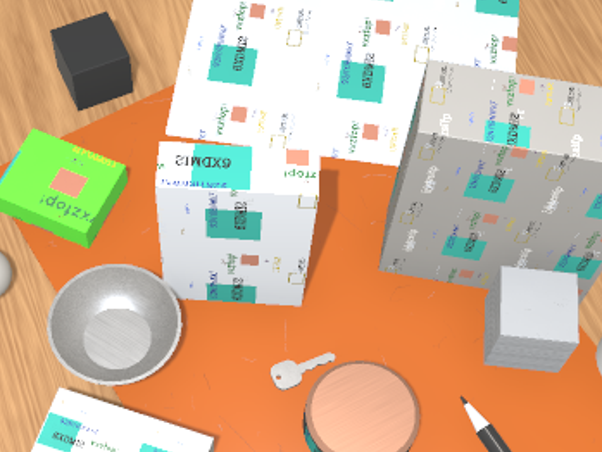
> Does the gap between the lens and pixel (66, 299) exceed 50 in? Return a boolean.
false
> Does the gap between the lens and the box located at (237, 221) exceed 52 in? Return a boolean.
false
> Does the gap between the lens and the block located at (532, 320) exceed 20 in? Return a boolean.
true
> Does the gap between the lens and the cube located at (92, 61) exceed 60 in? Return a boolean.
false
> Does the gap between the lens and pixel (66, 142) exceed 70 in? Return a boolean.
false
